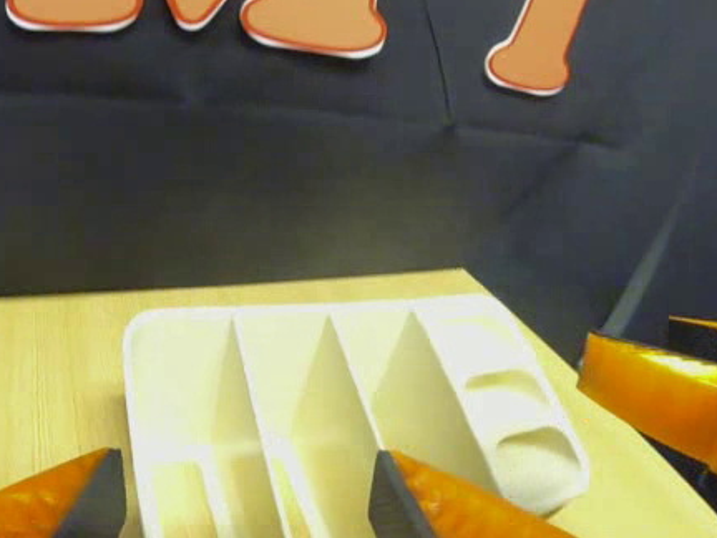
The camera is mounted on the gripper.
How far off is the surface at (181, 513) from whoever took this picture?
About 39.9 centimetres.

Of the surface at (508, 278) and the surface at (367, 220), which has the smaller depth?
The surface at (367, 220).

Where along the depth axis is the surface at (513, 146), counting from the camera?
About 70.2 centimetres.

please estimate depth for the surface at (291, 216)
About 67.0 centimetres.

Check whether the distance from the camera to the surface at (429, 127) is below 100 centimetres. Reply YES or NO.
YES.

How far away from the viewer does the surface at (565, 155) sit?
About 75.7 centimetres.

How far apart, point to point, are the surface at (565, 155) and the surface at (508, 278)?
About 28.4 centimetres.

